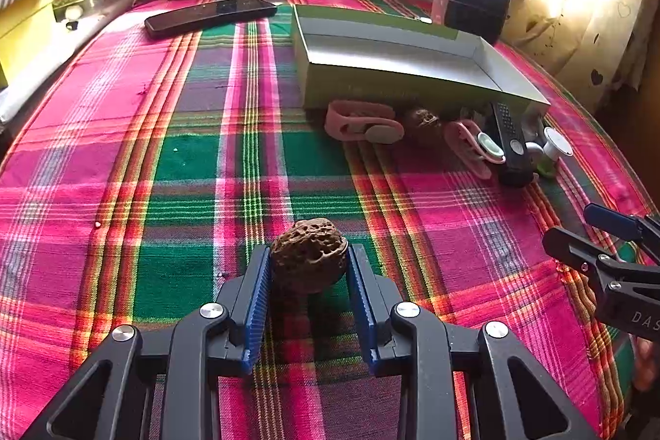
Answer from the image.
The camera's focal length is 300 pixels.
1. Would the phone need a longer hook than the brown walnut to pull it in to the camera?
Yes.
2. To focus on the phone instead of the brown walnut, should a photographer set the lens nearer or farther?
Farther.
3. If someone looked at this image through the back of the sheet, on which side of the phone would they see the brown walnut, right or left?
Left.
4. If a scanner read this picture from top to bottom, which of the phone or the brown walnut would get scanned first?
The phone.
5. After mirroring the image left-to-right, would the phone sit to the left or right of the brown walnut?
Right.
